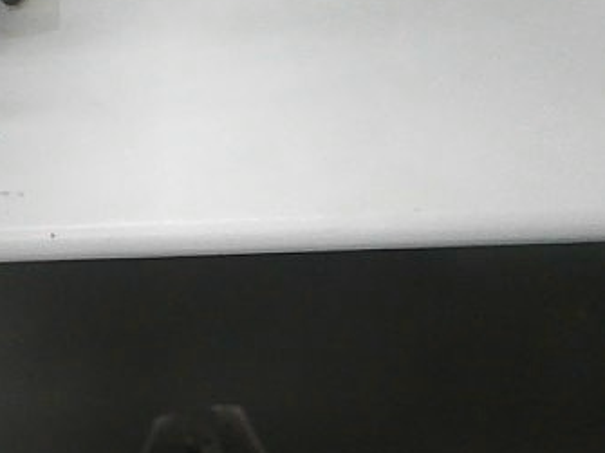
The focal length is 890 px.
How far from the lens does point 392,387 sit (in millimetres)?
1005

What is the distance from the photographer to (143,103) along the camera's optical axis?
0.370m

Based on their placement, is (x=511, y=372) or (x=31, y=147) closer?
(x=31, y=147)

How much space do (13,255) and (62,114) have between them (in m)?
0.063

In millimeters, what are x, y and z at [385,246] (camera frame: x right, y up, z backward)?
(32, -8, -355)

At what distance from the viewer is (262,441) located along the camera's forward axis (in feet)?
3.275

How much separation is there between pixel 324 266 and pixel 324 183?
23.97 inches

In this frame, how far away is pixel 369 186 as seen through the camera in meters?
0.359

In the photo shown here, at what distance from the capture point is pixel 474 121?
0.367 m

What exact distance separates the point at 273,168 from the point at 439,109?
7.1cm

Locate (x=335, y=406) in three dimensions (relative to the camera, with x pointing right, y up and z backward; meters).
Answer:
(0.036, -0.202, -1.002)

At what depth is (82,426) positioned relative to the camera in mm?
1036

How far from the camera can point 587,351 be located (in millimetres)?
1018

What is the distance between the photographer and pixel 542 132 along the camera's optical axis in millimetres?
366

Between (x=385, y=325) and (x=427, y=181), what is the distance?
2.196 feet

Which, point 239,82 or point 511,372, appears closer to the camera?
point 239,82

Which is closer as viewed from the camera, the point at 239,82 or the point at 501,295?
the point at 239,82

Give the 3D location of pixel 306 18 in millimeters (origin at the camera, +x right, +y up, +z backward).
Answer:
(1, 88, -382)

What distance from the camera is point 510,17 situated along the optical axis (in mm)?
382

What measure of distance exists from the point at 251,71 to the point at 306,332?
2.207ft

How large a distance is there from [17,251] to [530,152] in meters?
0.208
